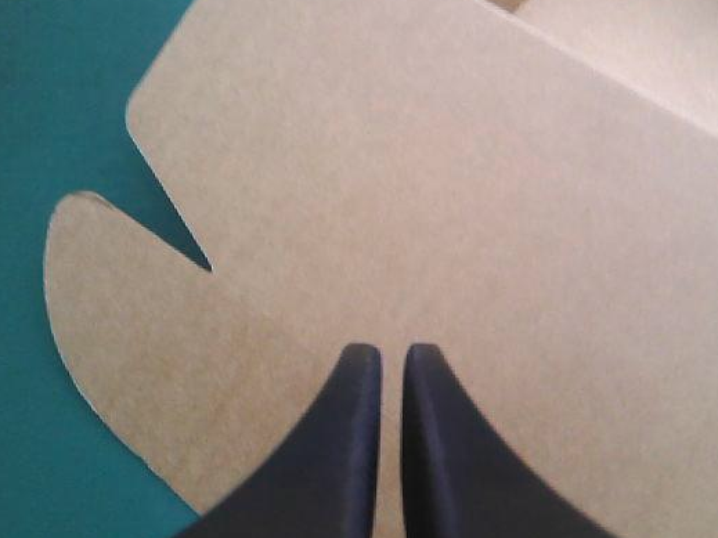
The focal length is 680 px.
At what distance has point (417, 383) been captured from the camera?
10.3cm

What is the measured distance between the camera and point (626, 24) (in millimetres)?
387

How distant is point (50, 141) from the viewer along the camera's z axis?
1.346 feet

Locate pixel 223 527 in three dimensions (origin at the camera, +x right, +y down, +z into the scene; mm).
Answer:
(-13, 25, 69)

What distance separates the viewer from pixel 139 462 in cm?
35.5

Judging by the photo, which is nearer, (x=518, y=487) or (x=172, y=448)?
(x=518, y=487)

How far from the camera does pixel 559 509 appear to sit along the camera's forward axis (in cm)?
7.4

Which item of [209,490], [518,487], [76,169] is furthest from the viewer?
[76,169]

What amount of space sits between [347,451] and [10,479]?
0.335m

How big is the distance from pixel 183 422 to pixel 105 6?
0.888 ft

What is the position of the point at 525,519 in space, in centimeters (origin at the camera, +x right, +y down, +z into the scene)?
(1.7, 2.5, 7.1)

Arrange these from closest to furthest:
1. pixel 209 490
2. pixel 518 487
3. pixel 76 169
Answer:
pixel 518 487
pixel 209 490
pixel 76 169

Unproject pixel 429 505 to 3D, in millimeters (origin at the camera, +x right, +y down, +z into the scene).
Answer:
(8, 27, 80)

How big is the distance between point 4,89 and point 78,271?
135 millimetres

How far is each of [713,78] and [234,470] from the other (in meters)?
0.326

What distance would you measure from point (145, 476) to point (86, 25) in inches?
10.83

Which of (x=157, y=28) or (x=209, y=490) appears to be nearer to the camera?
(x=209, y=490)

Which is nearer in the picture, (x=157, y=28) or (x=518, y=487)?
(x=518, y=487)

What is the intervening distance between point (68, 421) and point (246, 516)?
0.329 m

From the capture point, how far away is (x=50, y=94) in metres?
0.419

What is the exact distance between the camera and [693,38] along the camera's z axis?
0.379m

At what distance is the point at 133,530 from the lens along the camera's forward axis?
1.134 ft

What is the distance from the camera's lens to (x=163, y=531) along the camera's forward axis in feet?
1.132
